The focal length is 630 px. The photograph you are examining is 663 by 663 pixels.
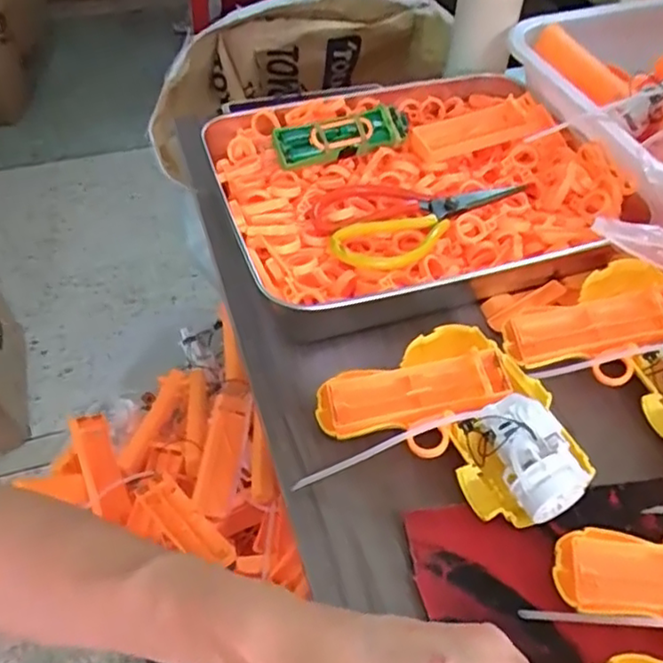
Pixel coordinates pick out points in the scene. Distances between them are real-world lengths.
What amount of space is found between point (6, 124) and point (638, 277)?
86.92 inches

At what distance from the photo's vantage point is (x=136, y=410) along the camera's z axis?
2.118ft

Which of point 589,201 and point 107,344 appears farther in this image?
point 107,344

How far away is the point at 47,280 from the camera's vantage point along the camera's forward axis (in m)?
1.601

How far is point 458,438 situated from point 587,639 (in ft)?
0.394

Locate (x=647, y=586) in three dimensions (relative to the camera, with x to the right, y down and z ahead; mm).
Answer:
(162, 130, 322)

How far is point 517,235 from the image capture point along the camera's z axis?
468 millimetres

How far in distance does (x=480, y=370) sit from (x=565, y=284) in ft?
0.435

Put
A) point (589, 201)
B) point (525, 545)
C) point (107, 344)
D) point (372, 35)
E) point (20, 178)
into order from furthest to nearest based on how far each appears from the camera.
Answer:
point (20, 178) > point (107, 344) > point (372, 35) > point (589, 201) > point (525, 545)

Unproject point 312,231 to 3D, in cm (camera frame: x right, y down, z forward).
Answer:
(-1.4, -7.3, 45.9)

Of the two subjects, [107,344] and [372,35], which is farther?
[107,344]

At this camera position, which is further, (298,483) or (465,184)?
(465,184)

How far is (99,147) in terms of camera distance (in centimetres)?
213.2

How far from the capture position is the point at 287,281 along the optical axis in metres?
0.421

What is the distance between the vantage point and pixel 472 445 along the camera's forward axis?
1.221 ft

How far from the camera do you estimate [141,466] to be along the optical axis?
0.603 meters

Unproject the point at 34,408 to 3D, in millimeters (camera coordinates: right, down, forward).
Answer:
(-613, 159, 1296)

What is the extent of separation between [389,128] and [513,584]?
35.9 centimetres

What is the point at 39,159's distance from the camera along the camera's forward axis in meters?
2.135

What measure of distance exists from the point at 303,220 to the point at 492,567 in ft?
0.881

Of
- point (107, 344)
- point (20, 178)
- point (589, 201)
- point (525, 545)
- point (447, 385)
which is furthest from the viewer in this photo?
point (20, 178)

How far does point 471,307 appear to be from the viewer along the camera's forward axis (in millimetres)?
473

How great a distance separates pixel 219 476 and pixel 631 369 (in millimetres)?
358
